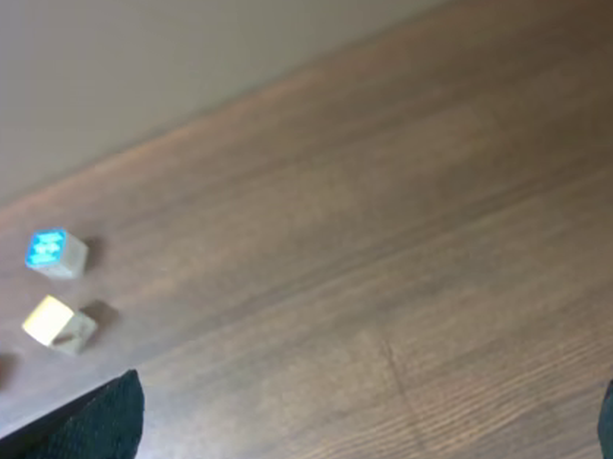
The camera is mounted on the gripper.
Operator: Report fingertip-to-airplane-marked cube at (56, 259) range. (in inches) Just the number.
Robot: 15.6
